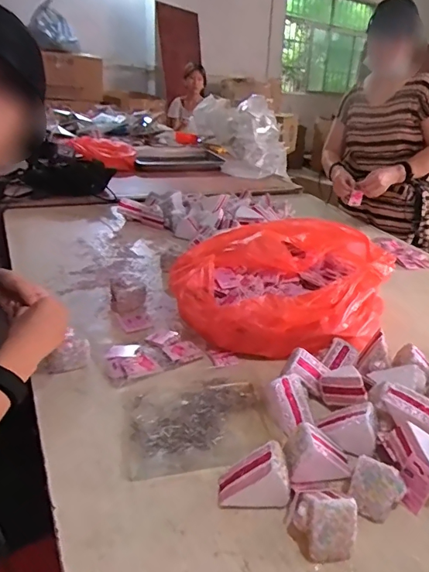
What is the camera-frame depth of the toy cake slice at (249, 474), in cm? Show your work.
Edge pixels: (219, 479), (289, 479)
Actual size across the view ≈ 8.8 cm
Size in pixels = 289 - 219 = 70 px
Focal length ≈ 450 px
Depth = focal length * actual size / size in pixels = 450 * 8.8 / 70 = 56.6 cm
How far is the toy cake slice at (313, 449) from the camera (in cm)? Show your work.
Edge pixels: (284, 455), (346, 455)
Actual size across the view ≈ 8.3 cm
Size in pixels = 346 - 284 = 62 px
Depth = focal length * actual size / size in pixels = 450 * 8.3 / 62 = 60.2 cm
